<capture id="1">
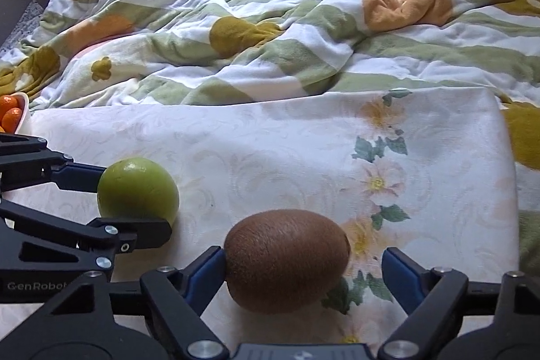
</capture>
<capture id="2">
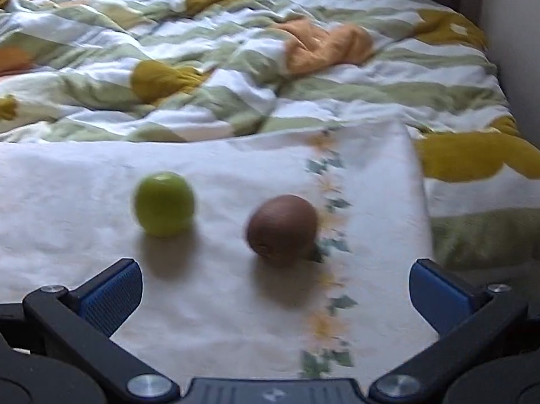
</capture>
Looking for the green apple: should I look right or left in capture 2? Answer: left
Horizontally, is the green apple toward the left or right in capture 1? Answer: left
